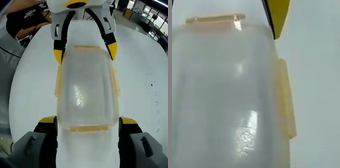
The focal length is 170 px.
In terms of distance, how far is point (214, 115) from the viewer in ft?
0.477

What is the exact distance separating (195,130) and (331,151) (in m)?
0.156

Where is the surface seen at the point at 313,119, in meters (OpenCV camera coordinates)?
(0.072, 0.041, 0.190)

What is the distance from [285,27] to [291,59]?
0.067 meters

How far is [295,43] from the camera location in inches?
9.60

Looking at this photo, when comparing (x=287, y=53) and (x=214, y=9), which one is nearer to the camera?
(x=287, y=53)

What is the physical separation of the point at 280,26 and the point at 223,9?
6.89 inches

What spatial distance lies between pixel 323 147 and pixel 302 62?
116 mm

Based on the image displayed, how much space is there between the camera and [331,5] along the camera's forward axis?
0.311 meters

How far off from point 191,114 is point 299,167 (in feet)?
0.422

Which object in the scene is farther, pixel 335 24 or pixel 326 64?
pixel 335 24

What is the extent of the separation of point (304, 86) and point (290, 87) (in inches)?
0.80

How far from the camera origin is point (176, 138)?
5.10 inches

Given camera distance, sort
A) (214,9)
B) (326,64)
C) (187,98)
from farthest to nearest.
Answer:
(214,9)
(326,64)
(187,98)

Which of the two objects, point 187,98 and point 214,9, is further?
point 214,9

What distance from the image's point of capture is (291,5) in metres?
0.292

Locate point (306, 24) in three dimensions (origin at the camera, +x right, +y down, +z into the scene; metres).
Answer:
(0.093, -0.102, 0.267)

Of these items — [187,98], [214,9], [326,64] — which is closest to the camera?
[187,98]

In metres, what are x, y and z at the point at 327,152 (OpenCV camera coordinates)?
(0.090, 0.077, 0.172)

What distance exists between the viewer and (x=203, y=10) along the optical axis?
0.894ft

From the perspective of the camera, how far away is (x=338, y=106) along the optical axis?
7.88 inches

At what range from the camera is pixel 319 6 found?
11.84 inches

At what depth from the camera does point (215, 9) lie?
10.80 inches
